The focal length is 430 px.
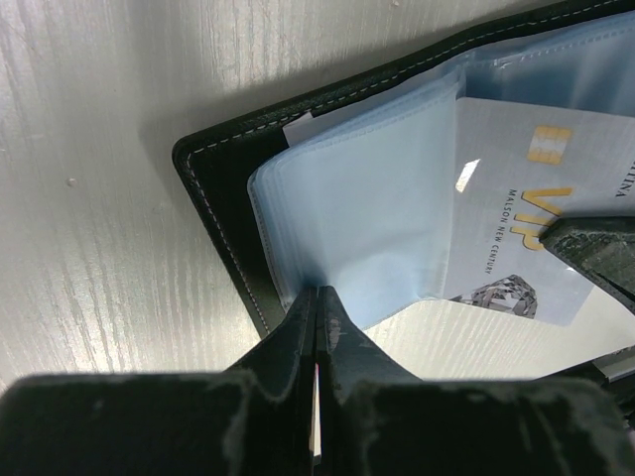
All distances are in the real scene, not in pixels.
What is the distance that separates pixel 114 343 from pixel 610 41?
0.17 metres

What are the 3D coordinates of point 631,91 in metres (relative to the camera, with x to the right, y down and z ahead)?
(0.090, -0.042, 0.121)

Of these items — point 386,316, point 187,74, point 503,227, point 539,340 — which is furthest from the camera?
point 539,340

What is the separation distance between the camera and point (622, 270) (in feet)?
0.40

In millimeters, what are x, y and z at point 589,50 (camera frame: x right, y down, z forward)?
(73, -51, 114)

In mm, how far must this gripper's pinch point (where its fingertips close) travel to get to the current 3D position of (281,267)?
22

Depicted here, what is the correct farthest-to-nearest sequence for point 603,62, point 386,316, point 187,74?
1. point 386,316
2. point 603,62
3. point 187,74

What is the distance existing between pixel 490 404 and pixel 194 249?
4.15 inches

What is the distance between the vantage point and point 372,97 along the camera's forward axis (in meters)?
0.11

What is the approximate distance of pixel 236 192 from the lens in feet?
0.38

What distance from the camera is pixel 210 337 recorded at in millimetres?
149

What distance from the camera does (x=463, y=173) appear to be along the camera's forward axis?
127 mm

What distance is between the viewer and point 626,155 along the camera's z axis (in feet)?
0.36

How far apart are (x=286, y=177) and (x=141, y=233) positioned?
0.137ft

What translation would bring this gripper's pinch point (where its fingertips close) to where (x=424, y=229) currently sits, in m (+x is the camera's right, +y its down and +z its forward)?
(0.035, -0.022, -0.010)

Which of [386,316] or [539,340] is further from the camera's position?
[539,340]

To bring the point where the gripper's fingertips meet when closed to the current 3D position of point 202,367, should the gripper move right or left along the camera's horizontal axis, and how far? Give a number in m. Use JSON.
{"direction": "left", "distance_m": 0.042}

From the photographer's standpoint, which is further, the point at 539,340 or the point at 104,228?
the point at 539,340

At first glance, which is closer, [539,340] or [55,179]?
[55,179]

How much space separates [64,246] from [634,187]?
150 millimetres

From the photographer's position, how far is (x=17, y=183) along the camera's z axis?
0.10 m

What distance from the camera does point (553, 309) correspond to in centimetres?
15.6

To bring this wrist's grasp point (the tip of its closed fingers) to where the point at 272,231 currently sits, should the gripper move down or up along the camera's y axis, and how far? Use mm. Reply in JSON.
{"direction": "up", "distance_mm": 21}

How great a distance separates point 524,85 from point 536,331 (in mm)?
175

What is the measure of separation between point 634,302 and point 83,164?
15.3 cm

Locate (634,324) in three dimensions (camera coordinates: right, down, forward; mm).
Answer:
(227, 62, 302)

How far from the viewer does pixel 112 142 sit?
0.10 metres
